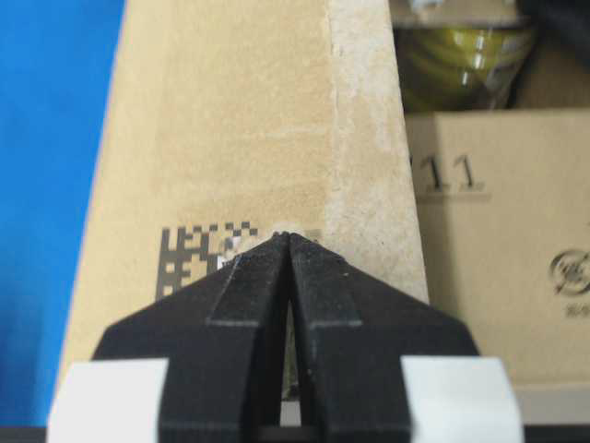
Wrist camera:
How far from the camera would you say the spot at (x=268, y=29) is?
8.9in
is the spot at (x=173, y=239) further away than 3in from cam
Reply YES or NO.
YES
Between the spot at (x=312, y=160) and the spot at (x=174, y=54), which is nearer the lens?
the spot at (x=312, y=160)
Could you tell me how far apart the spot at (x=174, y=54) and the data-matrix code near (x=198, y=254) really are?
3.5in
